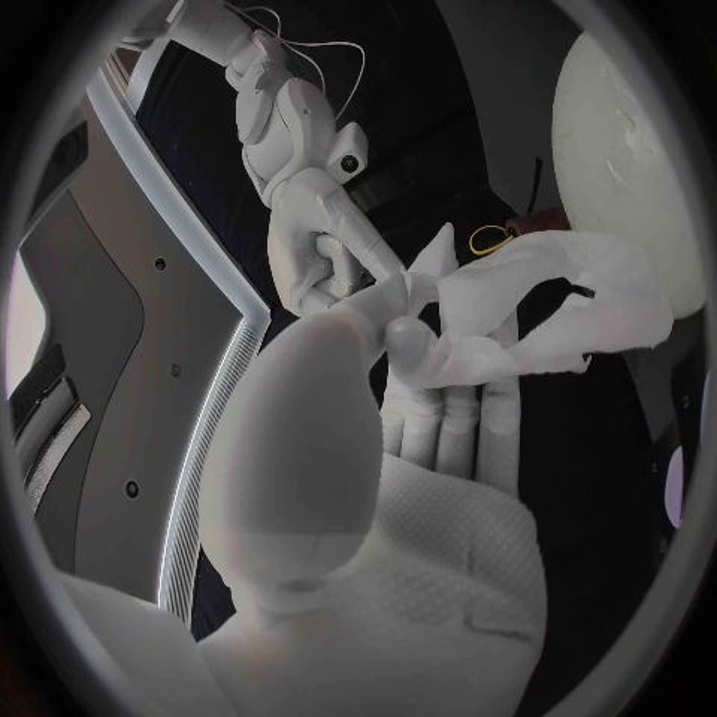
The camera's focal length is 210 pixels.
Q: Distance from camera to the surface at column 254, row 272 minus distance to the surface at column 209, row 341: what is it?
A: 0.34m
Q: Distance from camera to the surface at column 221, row 263 minus distance to the surface at column 202, row 433: what is it?
A: 0.30m
Q: Distance from camera to the surface at column 227, row 245 minus distance to the surface at column 205, row 197: what is it?
A: 0.28m
